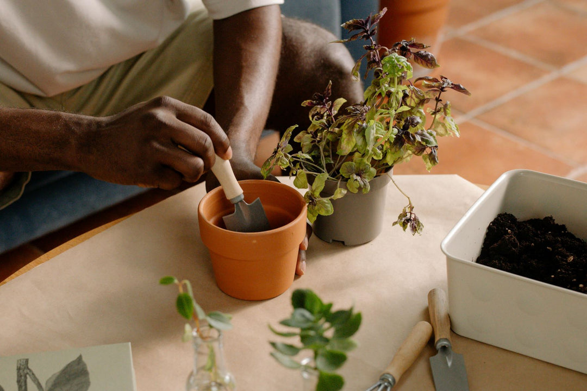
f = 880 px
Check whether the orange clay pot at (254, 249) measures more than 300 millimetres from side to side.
nope
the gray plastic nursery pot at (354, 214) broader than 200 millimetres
nope
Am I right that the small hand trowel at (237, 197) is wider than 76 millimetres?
nope
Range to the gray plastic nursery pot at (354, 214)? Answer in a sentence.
From the lens, the gray plastic nursery pot at (354, 214) is about 1116 millimetres away.
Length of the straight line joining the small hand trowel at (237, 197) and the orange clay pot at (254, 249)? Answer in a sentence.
The actual distance between the small hand trowel at (237, 197) and the orange clay pot at (254, 249) is close to 74 millimetres.
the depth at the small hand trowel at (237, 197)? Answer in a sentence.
From the viewpoint of this photo, the small hand trowel at (237, 197) is 1050 millimetres away.
